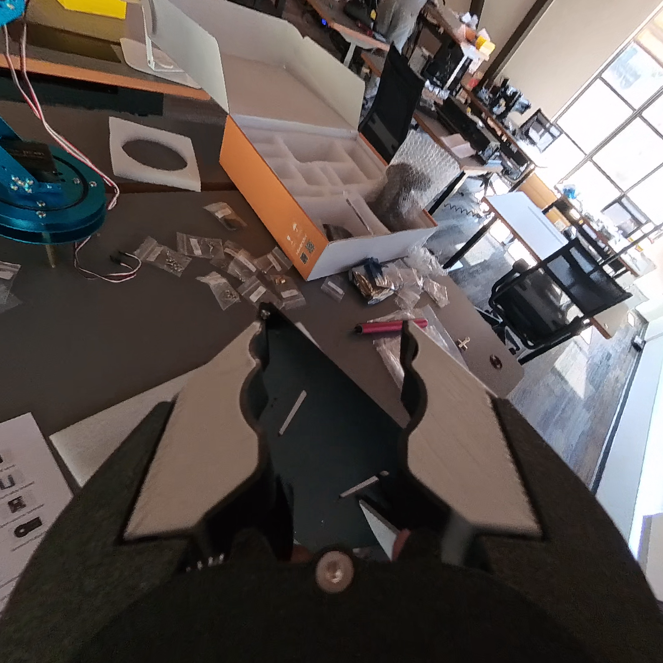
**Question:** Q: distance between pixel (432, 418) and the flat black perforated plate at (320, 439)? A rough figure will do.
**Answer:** Around 9 cm.

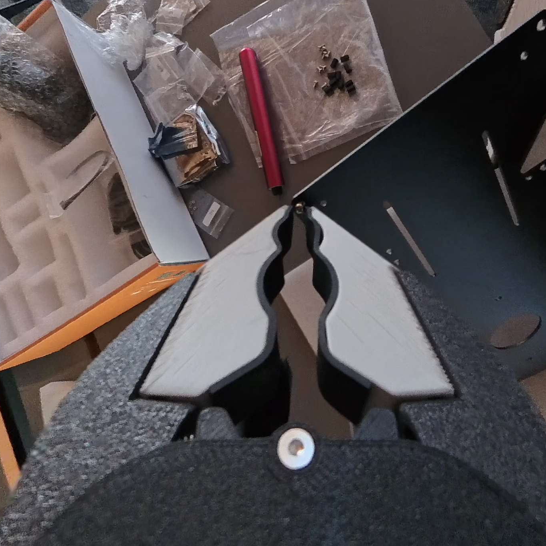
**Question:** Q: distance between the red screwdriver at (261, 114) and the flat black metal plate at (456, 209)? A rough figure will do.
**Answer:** Around 25 cm.

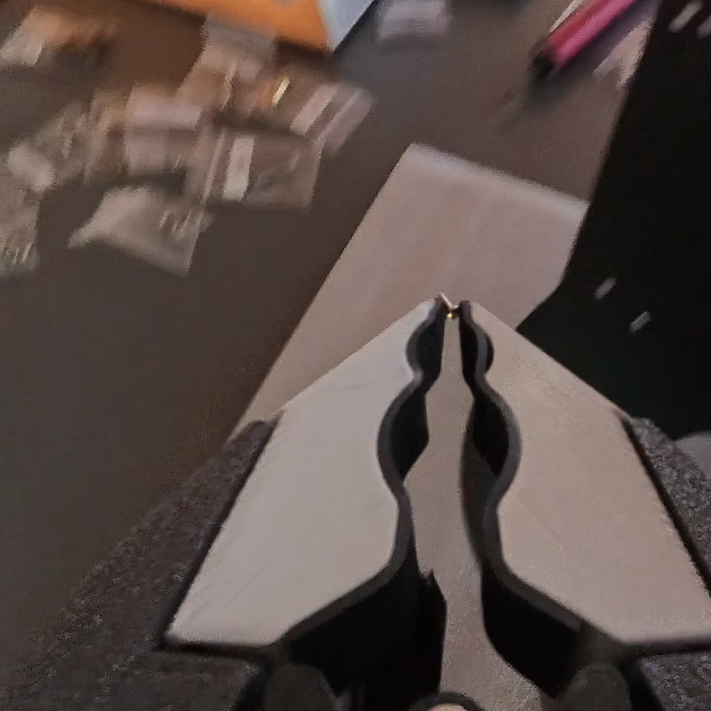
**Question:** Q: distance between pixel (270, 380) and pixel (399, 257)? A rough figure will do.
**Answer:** Around 8 cm.

